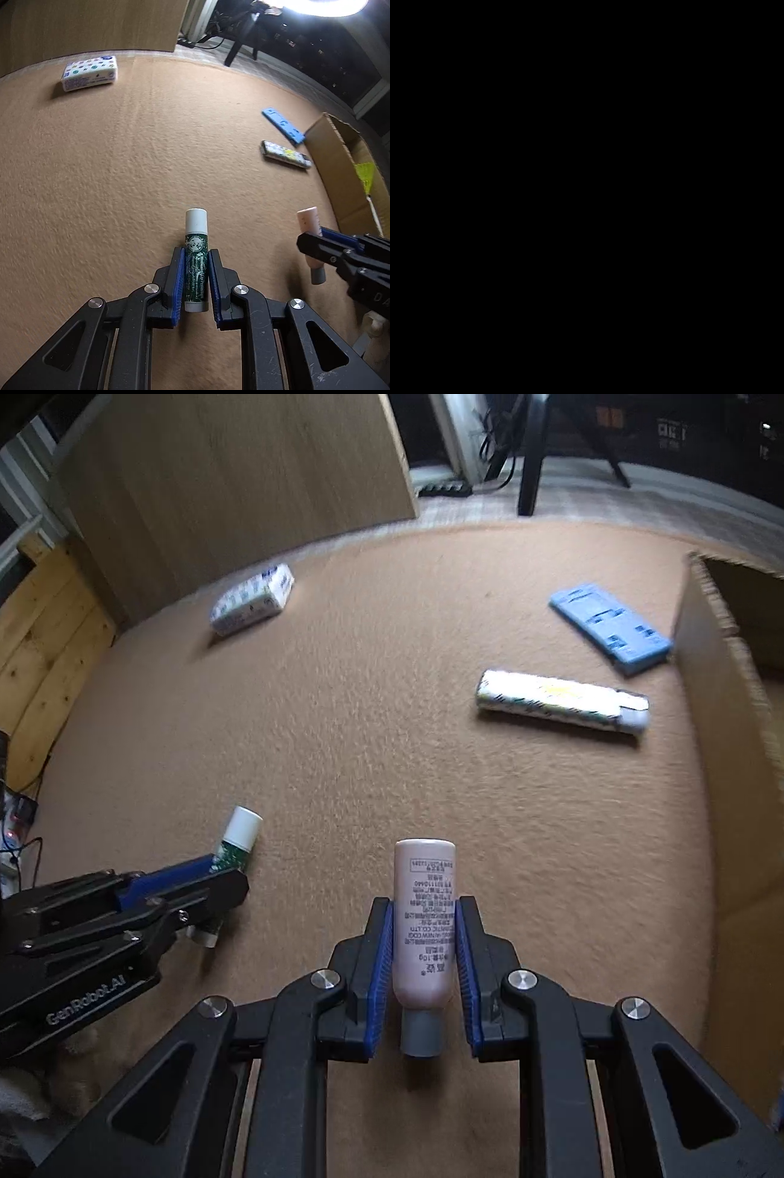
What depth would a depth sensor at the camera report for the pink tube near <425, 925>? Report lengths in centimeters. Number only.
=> 10.2
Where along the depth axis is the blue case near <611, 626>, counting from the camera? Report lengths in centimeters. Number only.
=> 16.6
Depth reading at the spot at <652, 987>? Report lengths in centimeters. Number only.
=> 9.7
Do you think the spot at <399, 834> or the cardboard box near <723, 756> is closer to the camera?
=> cardboard box near <723, 756>
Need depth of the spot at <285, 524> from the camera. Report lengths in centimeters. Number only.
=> 34.9
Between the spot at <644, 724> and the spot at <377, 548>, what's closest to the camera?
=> spot at <644, 724>
